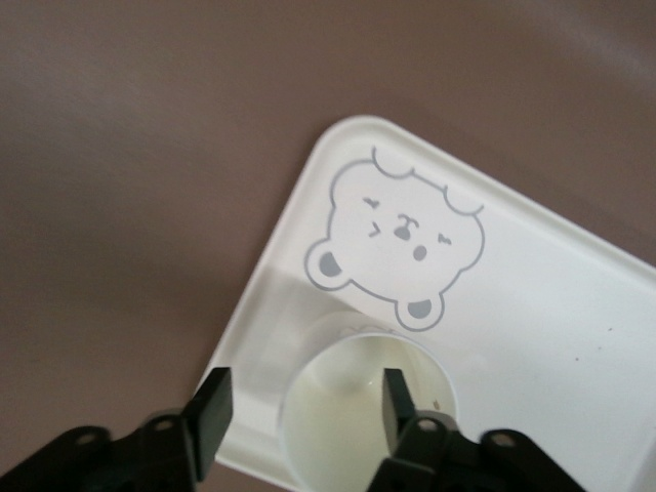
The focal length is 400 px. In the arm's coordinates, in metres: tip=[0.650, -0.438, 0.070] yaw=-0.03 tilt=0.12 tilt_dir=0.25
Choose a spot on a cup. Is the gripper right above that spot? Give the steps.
Cup: at (349, 420)
Going straight down, the gripper lands at: (300, 350)
Error right in the picture: about 0.011 m
Error up in the picture: about 0.013 m (measured in the arm's xy plane; from this camera angle, the point appears below the landing spot)
Picture right, in the arm's axes = (cos(yaw), sin(yaw)) = (cos(-0.03), sin(-0.03)) = (1.000, -0.030)
Picture up, in the arm's axes = (-sin(yaw), cos(yaw)) = (0.030, 1.000)
Move = error right * picture right + error up * picture up = 0.011 * (1.000, -0.030) + 0.013 * (0.030, 1.000) = (0.011, 0.013) m
New position = tip + move = (0.650, -0.438) + (0.011, 0.013) = (0.661, -0.425) m
Length of the move = sqrt(0.011^2 + 0.013^2) = 0.017 m
Lined up (within 0.02 m)? 0.017 < 0.02, so yes
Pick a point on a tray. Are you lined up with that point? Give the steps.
Tray: at (554, 308)
Going straight down, the gripper lands at: (300, 350)
Error right in the picture: about 0.166 m
Error up in the picture: about 0.016 m
Picture right, in the arm's axes = (cos(yaw), sin(yaw)) = (cos(-0.03), sin(-0.03)) = (1.000, -0.030)
Picture up, in the arm's axes = (-sin(yaw), cos(yaw)) = (0.030, 1.000)
Move = error right * picture right + error up * picture up = 0.166 * (1.000, -0.030) + 0.016 * (0.030, 1.000) = (0.166, 0.011) m
New position = tip + move = (0.650, -0.438) + (0.166, 0.011) = (0.816, -0.427) m
Length of the move = sqrt(0.166^2 + 0.011^2) = 0.166 m
Lined up (within 0.02 m)? 0.166 >= 0.02, so no
